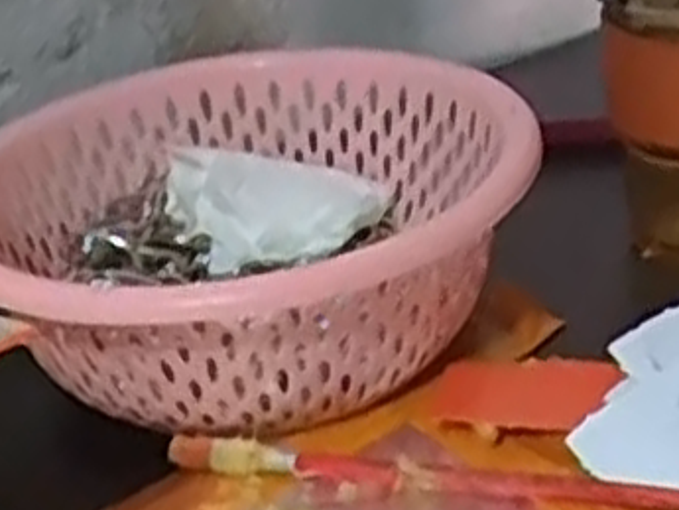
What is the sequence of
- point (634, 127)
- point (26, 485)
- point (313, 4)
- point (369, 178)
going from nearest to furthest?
point (26, 485)
point (634, 127)
point (369, 178)
point (313, 4)

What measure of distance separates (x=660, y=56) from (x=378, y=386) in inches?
6.61

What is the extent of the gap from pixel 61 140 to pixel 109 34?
0.10 meters

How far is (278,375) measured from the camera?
0.46 metres

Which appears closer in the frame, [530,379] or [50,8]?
[530,379]

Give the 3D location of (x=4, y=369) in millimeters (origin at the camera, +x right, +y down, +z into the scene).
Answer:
(-128, 44, 517)

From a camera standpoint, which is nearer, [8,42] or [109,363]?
[109,363]

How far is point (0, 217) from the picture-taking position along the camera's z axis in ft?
1.77

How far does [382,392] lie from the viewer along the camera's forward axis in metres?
0.49

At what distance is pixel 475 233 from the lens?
0.49 m

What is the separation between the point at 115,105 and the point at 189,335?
182 mm

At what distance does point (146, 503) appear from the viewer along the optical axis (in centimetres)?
46.1

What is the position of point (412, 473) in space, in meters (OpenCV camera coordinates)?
(0.025, 0.074, 0.443)

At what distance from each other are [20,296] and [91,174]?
158mm

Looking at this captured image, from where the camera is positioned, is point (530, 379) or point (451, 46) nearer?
point (530, 379)

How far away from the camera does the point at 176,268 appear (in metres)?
0.57

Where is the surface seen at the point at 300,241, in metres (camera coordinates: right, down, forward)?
(-0.016, -0.006, 0.554)

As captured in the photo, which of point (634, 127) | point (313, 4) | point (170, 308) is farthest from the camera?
point (313, 4)

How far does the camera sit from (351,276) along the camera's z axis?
450 millimetres

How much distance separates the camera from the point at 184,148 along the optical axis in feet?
1.97

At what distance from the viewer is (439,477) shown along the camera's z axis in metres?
0.44

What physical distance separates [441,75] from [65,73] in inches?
7.53

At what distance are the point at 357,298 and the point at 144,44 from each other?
0.26 metres
